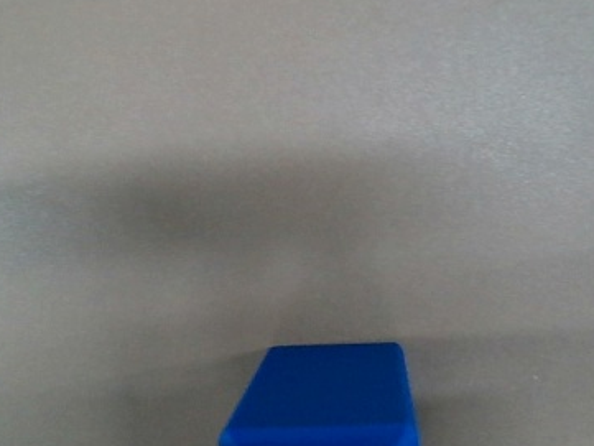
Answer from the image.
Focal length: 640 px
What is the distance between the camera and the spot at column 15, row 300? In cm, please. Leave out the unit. 22.0
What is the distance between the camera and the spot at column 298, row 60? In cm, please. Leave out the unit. 20.5
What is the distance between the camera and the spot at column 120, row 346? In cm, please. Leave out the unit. 21.7
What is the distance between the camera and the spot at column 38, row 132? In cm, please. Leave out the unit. 21.6
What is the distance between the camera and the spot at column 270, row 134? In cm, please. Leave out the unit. 20.8
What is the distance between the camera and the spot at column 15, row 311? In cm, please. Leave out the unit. 22.0
